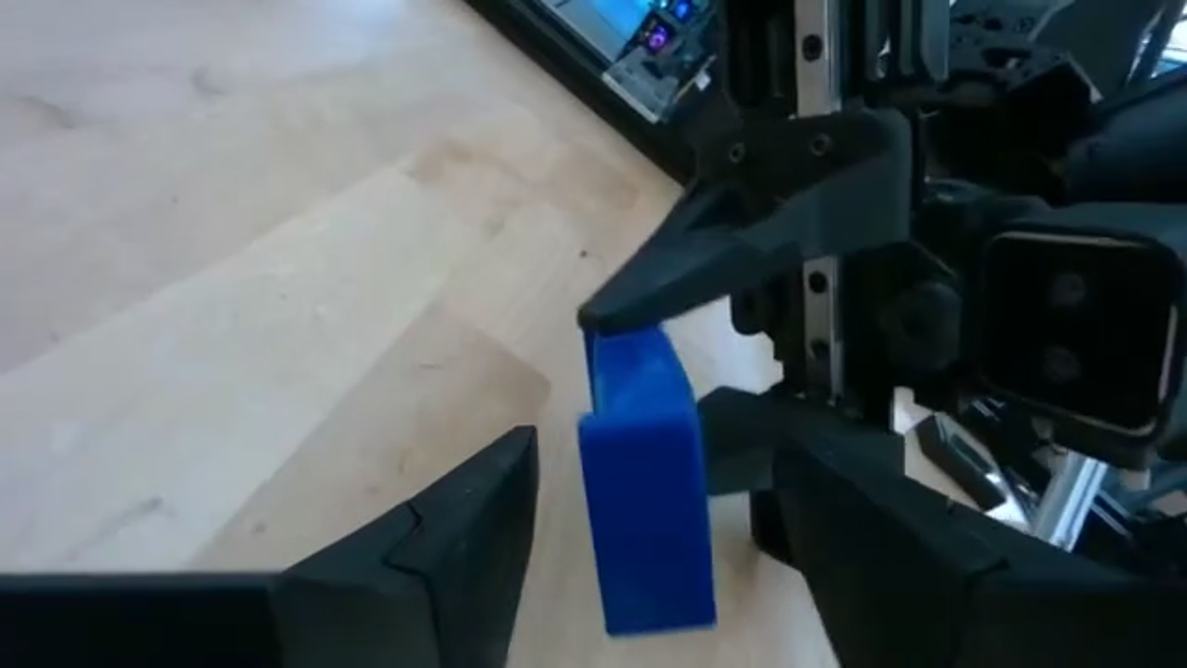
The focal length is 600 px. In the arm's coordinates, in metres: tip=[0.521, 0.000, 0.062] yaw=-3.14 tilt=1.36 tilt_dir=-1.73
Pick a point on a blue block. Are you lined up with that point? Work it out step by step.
Blue block: at (640, 427)
Where the gripper would land, going straight down: (489, 592)
Offset right in the image: about -0.017 m (as if seen from straight overhead; perspective puts the point's pixel right of the landing spot)
Offset up in the image: about -0.019 m (as if seen from straight overhead; perspective puts the point's pixel above the landing spot)
Image right, in the arm's axes = (cos(yaw), sin(yaw)) = (cos(-3.14), sin(-3.14)) = (-1.000, -0.002)
Image up, in the arm's axes = (-sin(yaw), cos(yaw)) = (0.002, -1.000)
Move = offset right * image right + offset up * image up = -0.017 * (-1.000, -0.002) + (-0.019) * (0.002, -1.000) = (0.017, 0.019) m
New position = tip + move = (0.521, 0.000) + (0.017, 0.019) = (0.538, 0.019) m
Distance to move = sqrt(0.017^2 + 0.019^2) = 0.025 m
Lined up (within 0.02 m)? 0.025 >= 0.02, so no
